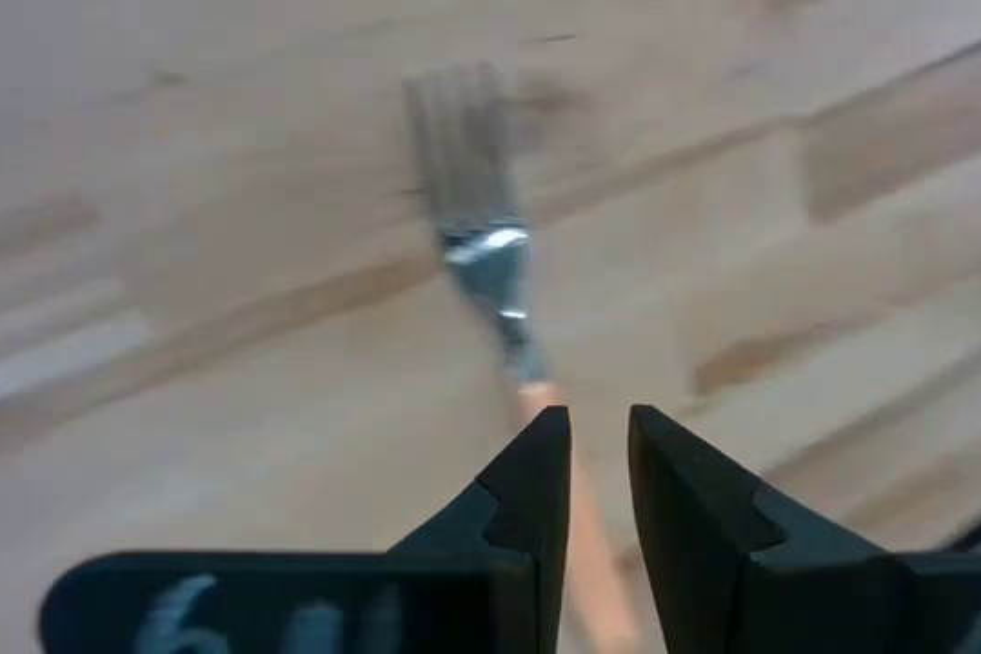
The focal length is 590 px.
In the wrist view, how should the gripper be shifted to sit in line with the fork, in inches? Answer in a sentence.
That's 1.5 in left and 2.4 in up.
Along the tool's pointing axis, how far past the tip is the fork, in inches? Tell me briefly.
Approx. 3.3 in.
